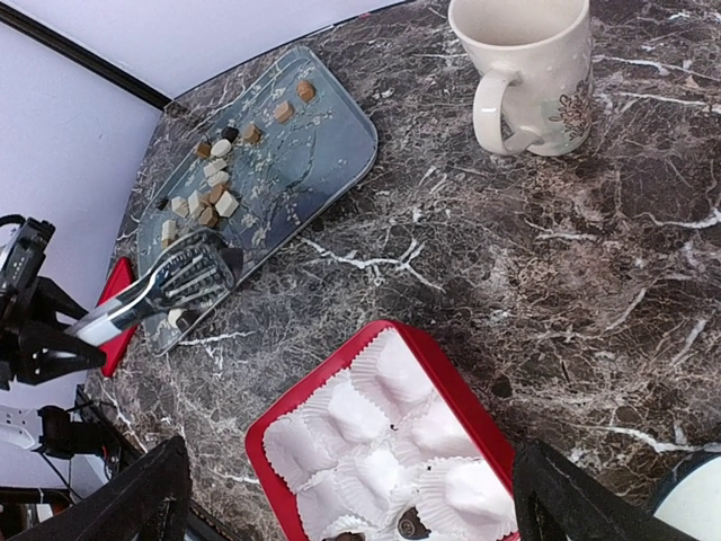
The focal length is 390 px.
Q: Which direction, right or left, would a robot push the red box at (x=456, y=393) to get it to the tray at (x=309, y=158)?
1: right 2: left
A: 2: left
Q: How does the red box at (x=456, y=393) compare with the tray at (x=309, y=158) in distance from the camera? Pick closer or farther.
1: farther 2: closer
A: 2: closer
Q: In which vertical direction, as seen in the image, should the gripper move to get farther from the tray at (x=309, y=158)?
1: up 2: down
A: 2: down
